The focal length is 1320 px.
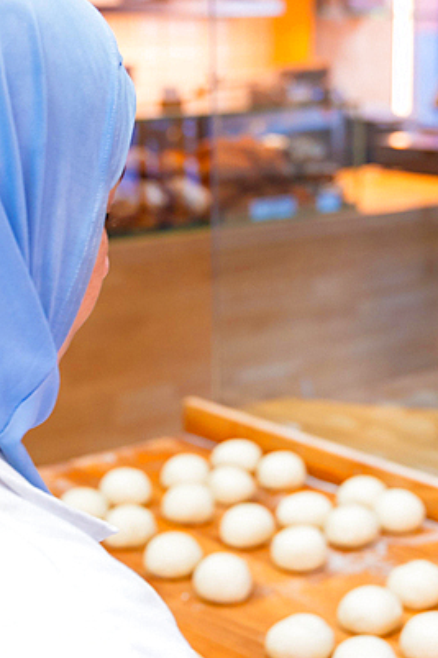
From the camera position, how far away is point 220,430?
2.49 metres

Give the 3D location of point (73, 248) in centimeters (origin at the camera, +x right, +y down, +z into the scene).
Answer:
(-10, -5, 90)

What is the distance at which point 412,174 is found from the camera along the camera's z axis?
2847mm

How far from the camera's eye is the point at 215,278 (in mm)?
2682

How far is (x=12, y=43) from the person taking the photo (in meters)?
0.82

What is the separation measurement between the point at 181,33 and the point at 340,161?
70.5 inches

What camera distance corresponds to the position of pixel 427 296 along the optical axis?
272 centimetres

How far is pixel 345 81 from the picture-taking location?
113 inches

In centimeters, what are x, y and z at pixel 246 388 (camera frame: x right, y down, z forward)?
(6, 12, 264)

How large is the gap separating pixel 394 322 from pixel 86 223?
1.86m

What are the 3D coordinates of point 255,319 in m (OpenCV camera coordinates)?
(0.07, -0.02, 2.66)

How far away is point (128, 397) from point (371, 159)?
105 centimetres

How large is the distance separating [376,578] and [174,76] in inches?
116

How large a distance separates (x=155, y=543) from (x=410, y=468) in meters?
0.56

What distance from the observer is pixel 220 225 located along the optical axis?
274 cm

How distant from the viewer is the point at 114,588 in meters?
0.73

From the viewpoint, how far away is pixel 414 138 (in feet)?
9.44

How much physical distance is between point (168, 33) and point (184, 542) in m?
2.98
